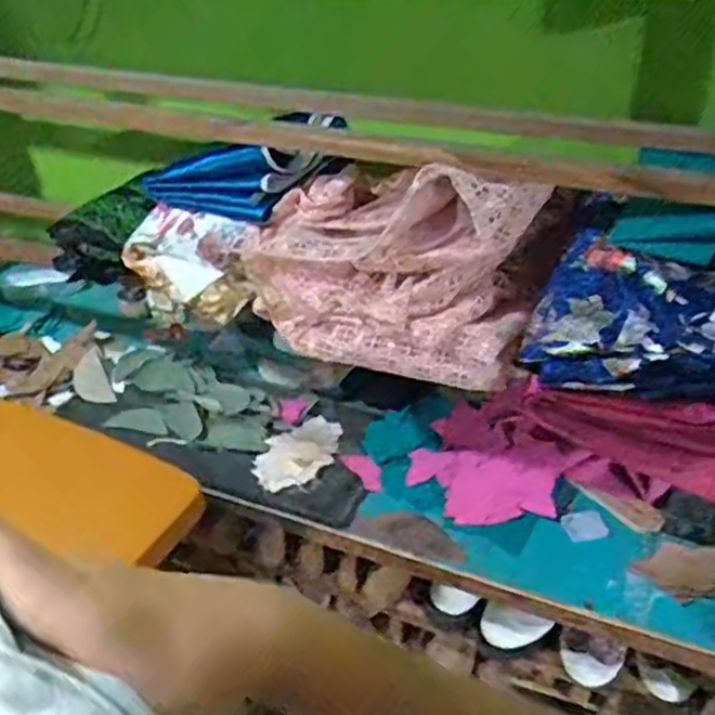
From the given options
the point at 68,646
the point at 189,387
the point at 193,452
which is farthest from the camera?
the point at 189,387

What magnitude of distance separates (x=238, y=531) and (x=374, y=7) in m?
0.857

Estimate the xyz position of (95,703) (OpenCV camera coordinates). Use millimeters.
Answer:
(-81, 108, 234)

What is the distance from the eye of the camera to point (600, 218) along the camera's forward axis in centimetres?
79.3

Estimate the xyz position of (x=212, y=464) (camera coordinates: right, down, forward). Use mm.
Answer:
(-211, 155, 1094)

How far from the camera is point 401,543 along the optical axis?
3.237 ft

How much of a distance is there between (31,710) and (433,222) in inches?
25.30

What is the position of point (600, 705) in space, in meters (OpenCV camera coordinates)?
(0.383, 0.548, 1.183)

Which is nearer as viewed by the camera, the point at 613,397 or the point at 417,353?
the point at 613,397

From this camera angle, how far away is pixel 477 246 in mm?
811

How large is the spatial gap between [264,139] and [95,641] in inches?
31.66

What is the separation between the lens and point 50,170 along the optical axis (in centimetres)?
137.6

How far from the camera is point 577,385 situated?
2.484ft

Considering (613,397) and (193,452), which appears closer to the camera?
(613,397)

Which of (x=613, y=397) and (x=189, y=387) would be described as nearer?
(x=613, y=397)

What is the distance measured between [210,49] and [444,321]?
742 mm

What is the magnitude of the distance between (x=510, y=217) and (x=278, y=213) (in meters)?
0.280

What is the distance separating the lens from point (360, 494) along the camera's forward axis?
1053 mm

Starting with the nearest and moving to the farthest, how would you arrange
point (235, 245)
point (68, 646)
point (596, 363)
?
point (68, 646) → point (596, 363) → point (235, 245)

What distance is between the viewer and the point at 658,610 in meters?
0.885

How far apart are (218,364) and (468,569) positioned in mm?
579

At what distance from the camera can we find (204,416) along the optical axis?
3.770 ft

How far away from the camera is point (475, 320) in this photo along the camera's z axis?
849mm
